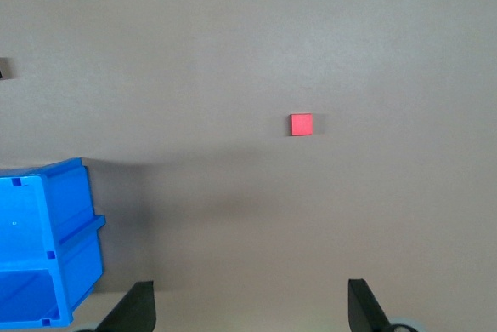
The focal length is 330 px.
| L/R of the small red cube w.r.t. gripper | right |
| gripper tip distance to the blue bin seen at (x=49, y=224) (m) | 0.449 |
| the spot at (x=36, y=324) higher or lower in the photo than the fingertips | lower |
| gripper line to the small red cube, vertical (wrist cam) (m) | up: 0.088 |
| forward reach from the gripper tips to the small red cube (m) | 0.417 |
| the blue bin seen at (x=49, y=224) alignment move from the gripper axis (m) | left: 0.316, down: 0.061 |
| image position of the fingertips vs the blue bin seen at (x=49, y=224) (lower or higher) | lower |
